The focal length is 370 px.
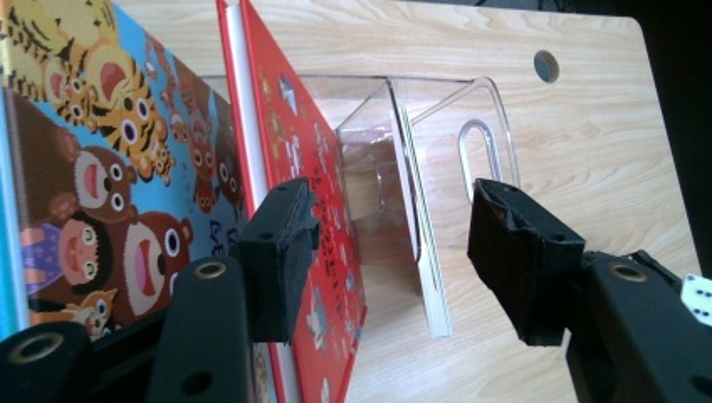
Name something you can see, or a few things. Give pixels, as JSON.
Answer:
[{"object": "red book", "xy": [331, 229]}, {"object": "clear divider", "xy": [465, 133]}]

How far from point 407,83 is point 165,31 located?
0.237 m

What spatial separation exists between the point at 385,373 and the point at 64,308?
336mm

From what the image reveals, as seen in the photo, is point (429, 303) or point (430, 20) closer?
point (429, 303)

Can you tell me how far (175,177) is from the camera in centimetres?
15.9

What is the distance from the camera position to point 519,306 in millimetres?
81

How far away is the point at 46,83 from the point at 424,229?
0.222 meters

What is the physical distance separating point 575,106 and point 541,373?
37.7 cm

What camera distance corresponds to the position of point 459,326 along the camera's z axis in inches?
16.28

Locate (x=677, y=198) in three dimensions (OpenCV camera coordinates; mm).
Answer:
(536, -4, 601)

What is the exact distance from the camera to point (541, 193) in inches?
19.23

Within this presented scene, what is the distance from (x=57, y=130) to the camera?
9.7 cm

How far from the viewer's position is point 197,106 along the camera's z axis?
19.5 centimetres

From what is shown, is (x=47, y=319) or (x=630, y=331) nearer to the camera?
(x=630, y=331)

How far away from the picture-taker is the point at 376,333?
1.230 ft

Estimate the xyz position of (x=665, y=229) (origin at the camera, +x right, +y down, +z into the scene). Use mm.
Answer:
(498, 45, 580)

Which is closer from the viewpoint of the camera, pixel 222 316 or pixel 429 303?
pixel 222 316

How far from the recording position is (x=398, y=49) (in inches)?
16.96
